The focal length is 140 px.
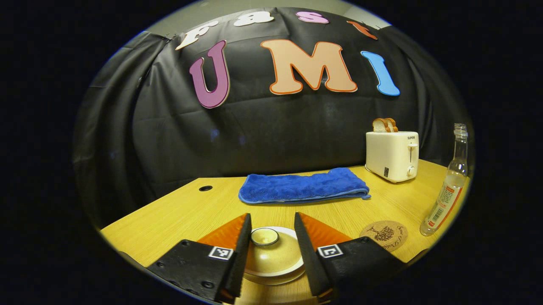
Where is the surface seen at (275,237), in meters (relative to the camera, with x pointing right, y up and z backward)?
(0.004, -0.091, -0.110)

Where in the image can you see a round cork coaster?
(384, 235)

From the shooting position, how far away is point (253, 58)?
402 mm

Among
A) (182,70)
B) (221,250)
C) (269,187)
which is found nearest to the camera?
(221,250)

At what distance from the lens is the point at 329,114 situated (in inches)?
17.38

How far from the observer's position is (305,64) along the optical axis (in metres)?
0.39

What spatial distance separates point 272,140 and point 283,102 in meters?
0.16

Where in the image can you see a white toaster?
(392, 154)

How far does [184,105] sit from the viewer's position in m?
0.50

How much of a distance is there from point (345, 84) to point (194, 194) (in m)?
0.72

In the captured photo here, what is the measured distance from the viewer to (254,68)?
1.364ft

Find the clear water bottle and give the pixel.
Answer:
(449, 190)

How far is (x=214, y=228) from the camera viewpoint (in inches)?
8.38

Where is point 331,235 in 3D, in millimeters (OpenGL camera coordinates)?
(48, -74, -84)

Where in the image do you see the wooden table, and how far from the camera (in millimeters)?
[169, 216], 239 millimeters

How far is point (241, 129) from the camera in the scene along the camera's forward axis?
499mm

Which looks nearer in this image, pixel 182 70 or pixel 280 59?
pixel 280 59

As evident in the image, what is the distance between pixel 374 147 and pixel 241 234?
18.63 inches

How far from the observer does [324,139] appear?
0.47 m

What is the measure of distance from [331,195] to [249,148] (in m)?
0.36

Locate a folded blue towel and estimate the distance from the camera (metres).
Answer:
(303,190), 0.280 metres

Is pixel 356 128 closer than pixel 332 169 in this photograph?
No
